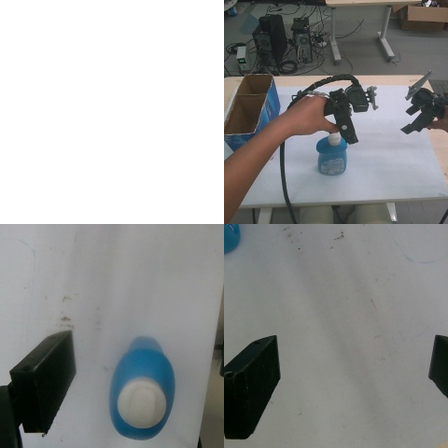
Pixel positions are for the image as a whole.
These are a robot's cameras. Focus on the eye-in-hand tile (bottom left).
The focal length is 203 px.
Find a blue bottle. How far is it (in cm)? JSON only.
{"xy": [143, 387], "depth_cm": 12.8}
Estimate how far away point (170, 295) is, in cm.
31.2
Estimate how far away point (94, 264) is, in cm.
31.8
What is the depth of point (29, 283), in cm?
32.7
